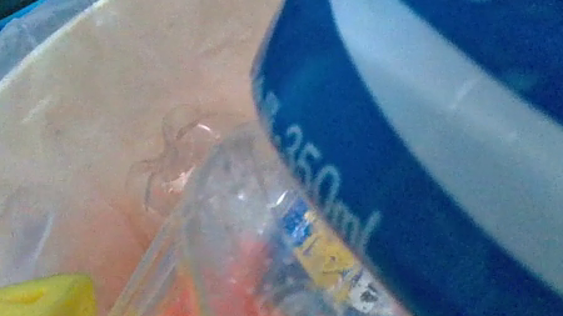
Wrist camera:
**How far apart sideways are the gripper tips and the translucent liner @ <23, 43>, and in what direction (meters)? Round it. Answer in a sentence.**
Lining my fingers up with the translucent liner @ <23, 43> takes a sideways move of 0.08 meters left.

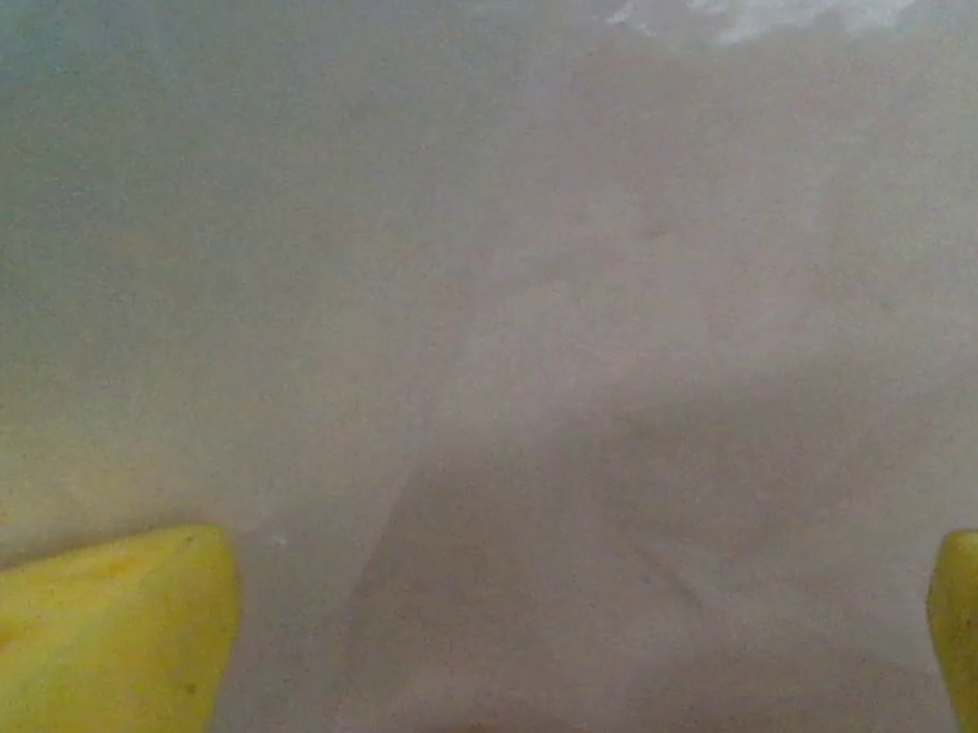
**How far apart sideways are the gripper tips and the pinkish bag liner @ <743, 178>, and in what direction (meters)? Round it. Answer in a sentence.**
Lining my fingers up with the pinkish bag liner @ <743, 178> takes a sideways move of 0.02 meters right.

